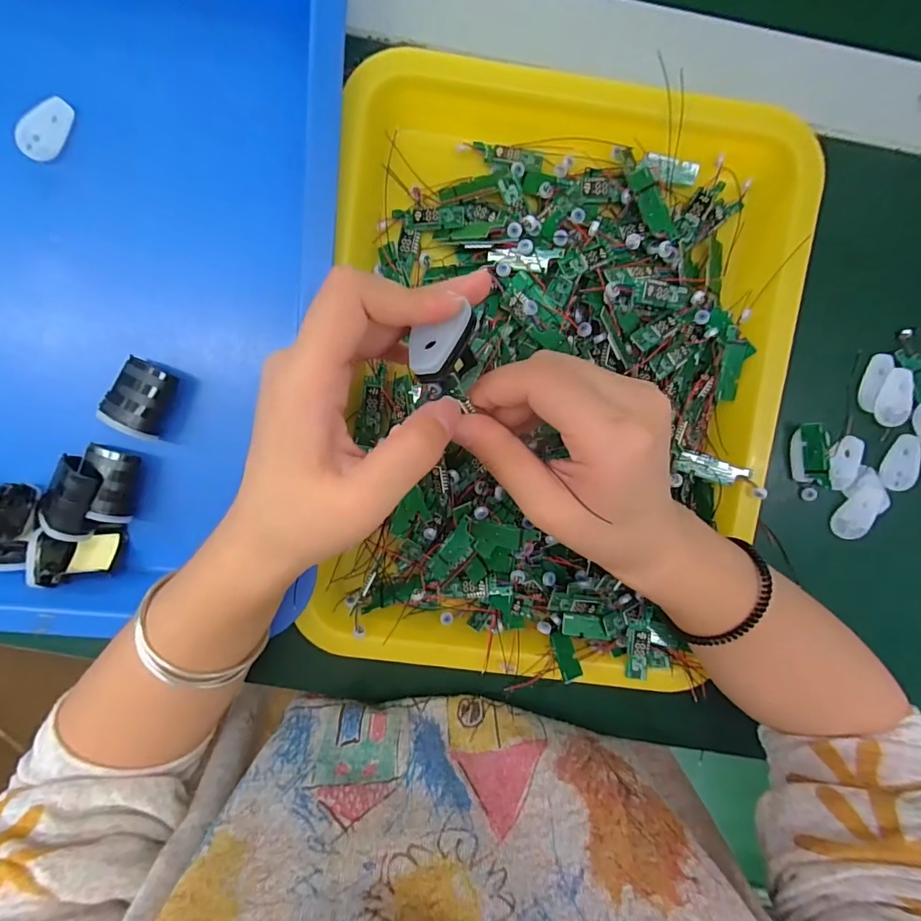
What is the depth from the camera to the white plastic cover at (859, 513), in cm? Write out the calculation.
Opposite edges: (878, 486), (838, 538)
Actual size parallel to the image plane ≈ 4.2 cm
Apparent size = √((878 - 838)² + (538 - 486)²) = 66 px
Focal length ≈ 460 px
Distance from the camera = focal length · actual size / apparent size = 460 · 4.2 / 66 = 29.3 cm
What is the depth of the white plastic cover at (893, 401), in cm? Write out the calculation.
Opposite edges: (901, 367), (888, 428)
Actual size parallel to the image plane ≈ 3.9 cm
Apparent size = √((901 - 888)² + (428 - 367)²) = 62 px
Distance from the camera = focal length · actual size / apparent size = 460 · 3.9 / 62 = 28.9 cm
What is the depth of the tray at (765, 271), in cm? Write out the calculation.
Opposite edges: (543, 68), (543, 676)
Actual size parallel to the image plane ≈ 35.4 cm
Apparent size = 676 - 68 = 608 px
Distance from the camera = focal length · actual size / apparent size = 460 · 35.4 / 608 = 26.8 cm
